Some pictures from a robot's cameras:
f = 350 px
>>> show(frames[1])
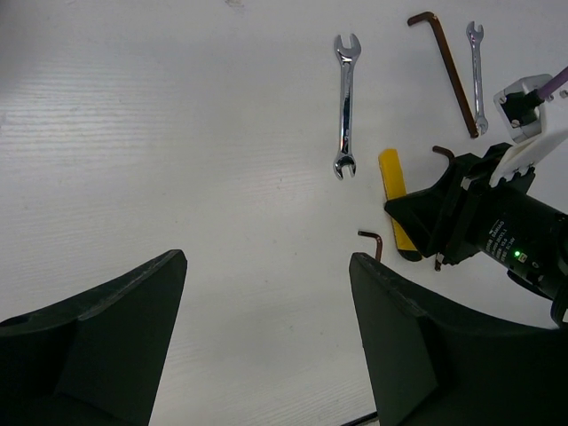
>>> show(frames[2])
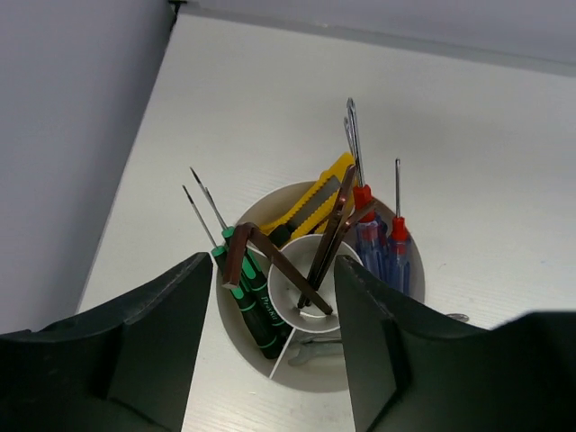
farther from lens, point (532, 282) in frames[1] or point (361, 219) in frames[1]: point (361, 219) in frames[1]
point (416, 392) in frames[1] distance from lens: 0.080 meters
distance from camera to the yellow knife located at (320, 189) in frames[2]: 0.242 meters
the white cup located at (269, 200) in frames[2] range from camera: 0.258 meters
